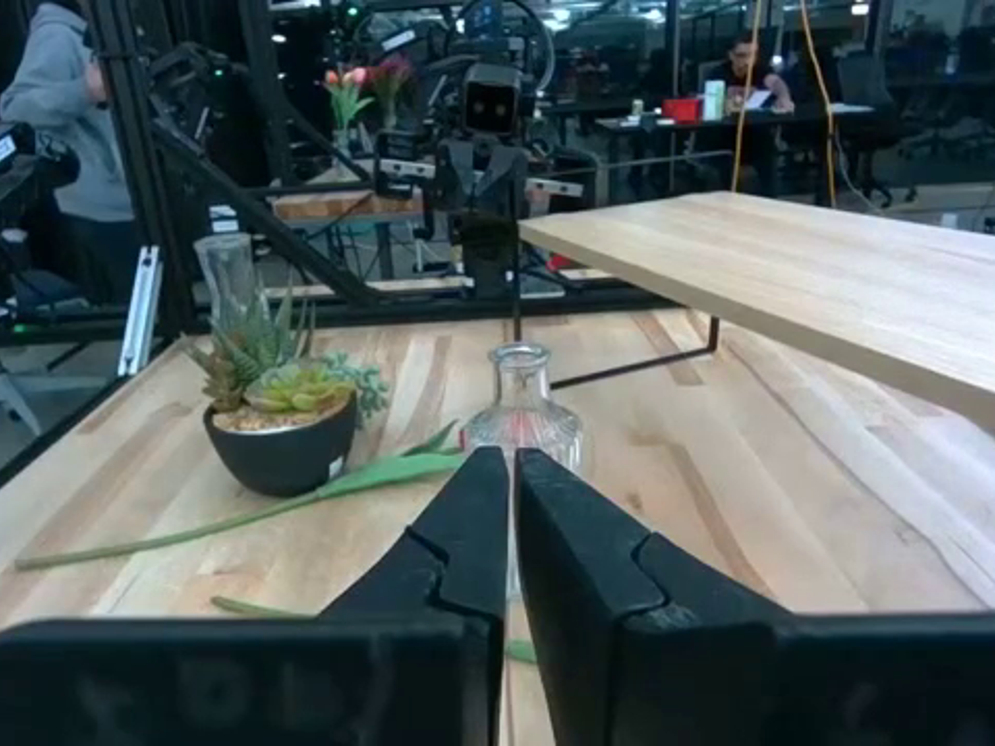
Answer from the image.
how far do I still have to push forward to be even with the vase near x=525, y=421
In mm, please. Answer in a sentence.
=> Depth-wise, along the approach, the vase near x=525, y=421 lies in front of the fingers by 188 mm.
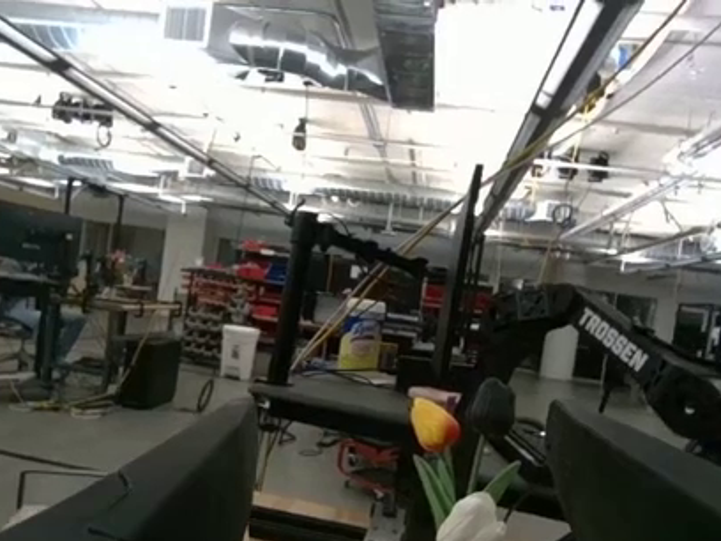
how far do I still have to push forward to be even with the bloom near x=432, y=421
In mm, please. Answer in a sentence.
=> Depth-wise, along the approach, the bloom near x=432, y=421 lies in front of the fingers by 294 mm.
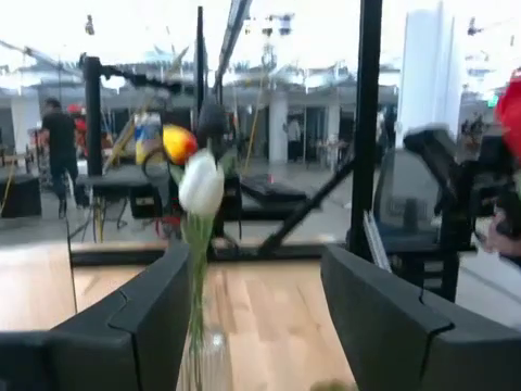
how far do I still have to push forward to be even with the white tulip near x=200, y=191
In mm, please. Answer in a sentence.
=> Depth-wise, along the approach, the white tulip near x=200, y=191 lies in front of the fingers by 160 mm.
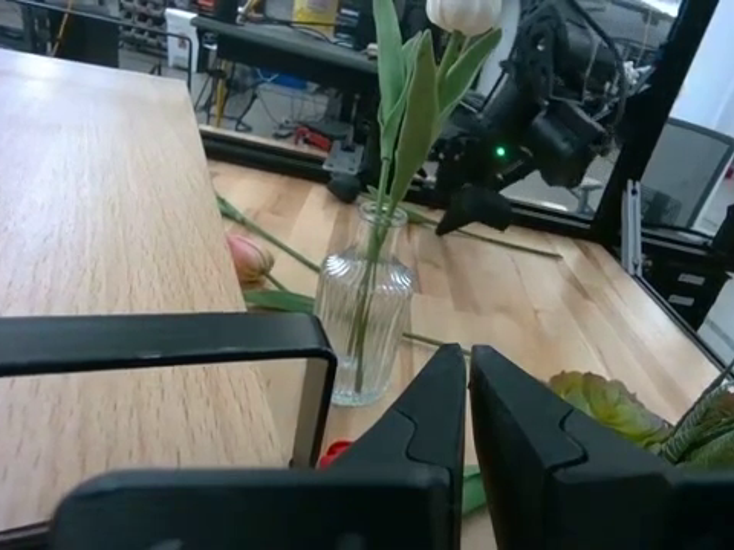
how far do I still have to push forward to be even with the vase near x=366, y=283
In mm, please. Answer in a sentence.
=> Depth-wise, along the approach, the vase near x=366, y=283 lies in front of the fingers by 203 mm.
